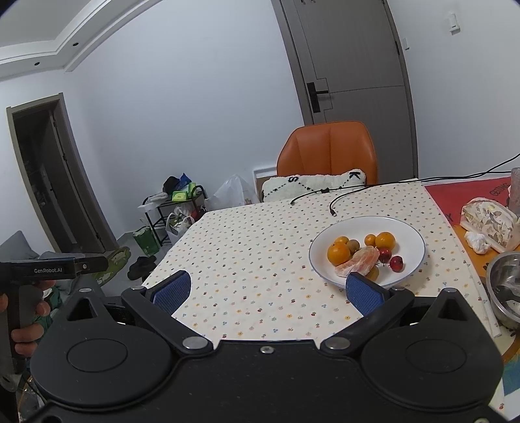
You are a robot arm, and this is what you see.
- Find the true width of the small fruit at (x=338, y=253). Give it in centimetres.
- Something like 4.0 centimetres.
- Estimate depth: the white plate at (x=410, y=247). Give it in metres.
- Its depth is about 0.372 metres.
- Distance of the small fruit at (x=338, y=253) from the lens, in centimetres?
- About 40.3 centimetres from the camera.
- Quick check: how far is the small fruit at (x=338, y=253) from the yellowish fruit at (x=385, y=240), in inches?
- Just about 3.6 inches.
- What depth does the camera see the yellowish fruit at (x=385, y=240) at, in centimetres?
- Close to 39.4 centimetres.
